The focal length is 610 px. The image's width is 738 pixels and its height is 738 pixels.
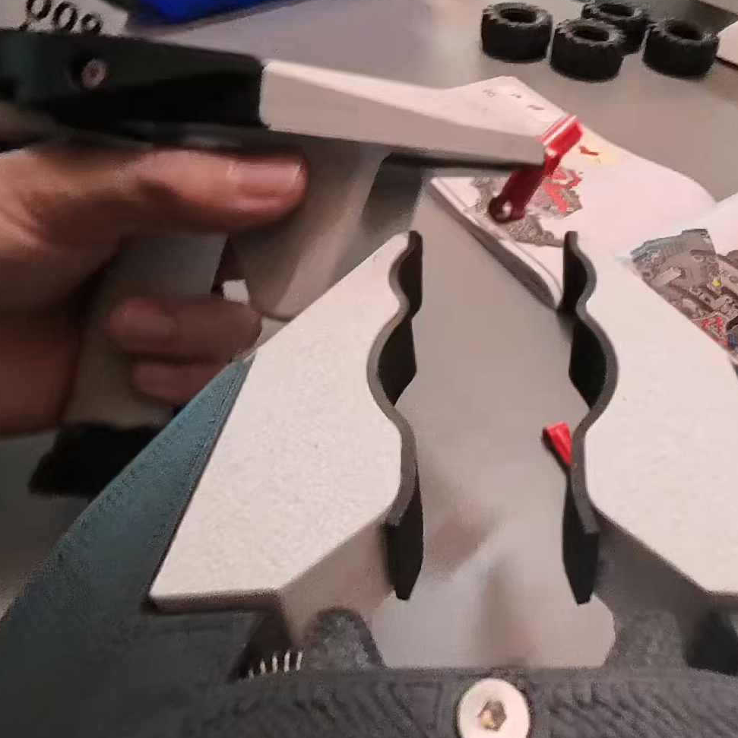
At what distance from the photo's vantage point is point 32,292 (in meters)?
0.173

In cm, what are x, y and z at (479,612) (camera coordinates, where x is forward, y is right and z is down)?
(19.8, 3.7, 7.4)

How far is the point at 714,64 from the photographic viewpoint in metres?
0.426

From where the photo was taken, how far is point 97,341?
0.187 m

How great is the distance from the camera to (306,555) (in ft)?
0.234

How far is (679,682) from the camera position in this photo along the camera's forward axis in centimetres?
5.1

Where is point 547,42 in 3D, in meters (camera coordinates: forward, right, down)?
(0.424, 0.136, -0.251)

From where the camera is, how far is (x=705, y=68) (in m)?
0.407

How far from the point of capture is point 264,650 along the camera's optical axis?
0.231ft

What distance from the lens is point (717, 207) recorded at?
10.11 inches

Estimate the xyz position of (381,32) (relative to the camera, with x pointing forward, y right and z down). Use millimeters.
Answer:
(456, 11, -265)

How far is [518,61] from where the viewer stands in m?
0.428
